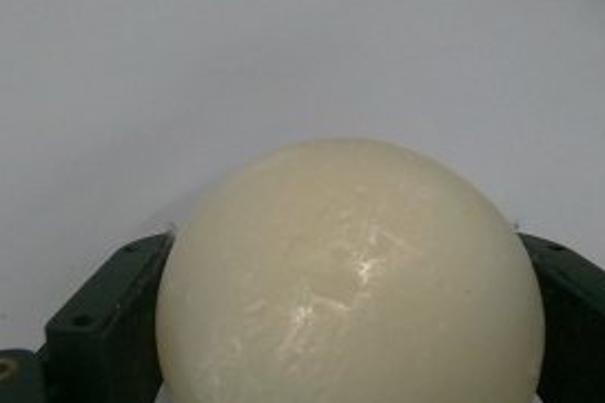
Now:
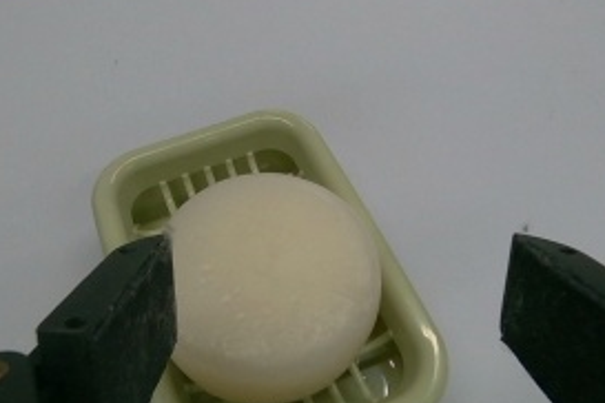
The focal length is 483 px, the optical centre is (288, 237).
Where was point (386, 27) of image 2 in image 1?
out of view
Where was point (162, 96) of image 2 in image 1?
out of view
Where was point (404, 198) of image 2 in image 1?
out of view
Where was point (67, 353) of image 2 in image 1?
on the gripper
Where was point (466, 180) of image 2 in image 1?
out of view
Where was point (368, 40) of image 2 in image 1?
out of view
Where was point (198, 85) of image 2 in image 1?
out of view
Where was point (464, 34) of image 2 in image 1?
out of view
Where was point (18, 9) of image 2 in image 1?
out of view
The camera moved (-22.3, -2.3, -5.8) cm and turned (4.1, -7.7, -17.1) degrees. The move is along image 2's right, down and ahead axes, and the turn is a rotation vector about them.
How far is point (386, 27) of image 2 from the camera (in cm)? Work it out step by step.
Match in image 1: out of view, so can't triangulate
Estimated depth ≈ 25.3 cm
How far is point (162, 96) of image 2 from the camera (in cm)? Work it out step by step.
Match in image 1: out of view, so can't triangulate
Estimated depth ≈ 22.8 cm
